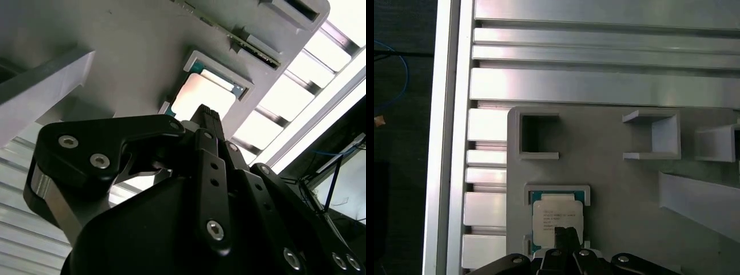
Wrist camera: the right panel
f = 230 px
Hey, which is nearer the camera, the cpu seen at (x=555, y=213) or the point at (x=388, y=141)?

cpu seen at (x=555, y=213)

What is the depth value of the point at (x=703, y=246)? Report lengths in cm. Number only.

21

distance camera the point at (x=697, y=200)
Report lengths in cm. Number only.

16

How far away from the viewer does the point at (x=662, y=243) sit? Report lengths in cm. Number only.

21

Estimate, in the real 3D scene, the distance from the cpu seen at (x=555, y=213) to the point at (x=703, y=246). Report lengths in cm. Number only.

14

Compute the depth of the point at (x=459, y=160) in camera coordinates. Report lengths in cm. Number only.

21

